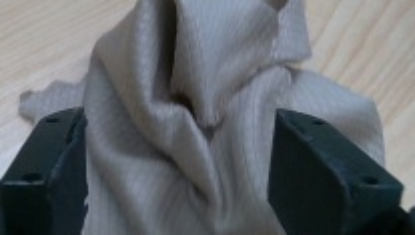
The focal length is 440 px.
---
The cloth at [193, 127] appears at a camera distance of 14.8cm.
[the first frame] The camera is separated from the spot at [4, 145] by 14.9cm.
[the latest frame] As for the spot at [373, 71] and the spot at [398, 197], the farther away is the spot at [373, 71].
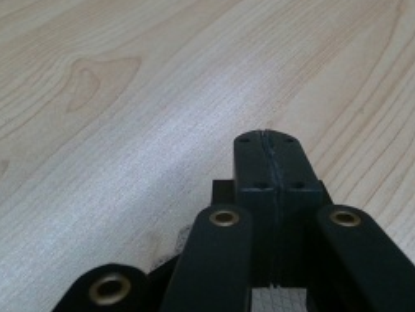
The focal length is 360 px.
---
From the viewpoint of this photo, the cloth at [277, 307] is 12.2cm away.
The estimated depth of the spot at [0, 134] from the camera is 14.0cm.
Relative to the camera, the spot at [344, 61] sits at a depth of 16.7cm.
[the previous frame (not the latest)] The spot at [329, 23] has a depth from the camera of 22.9cm.
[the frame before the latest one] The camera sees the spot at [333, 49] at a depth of 21.9cm.
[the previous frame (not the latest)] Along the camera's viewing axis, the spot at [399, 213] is 7.6cm out.
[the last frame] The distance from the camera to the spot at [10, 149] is 13.8cm.
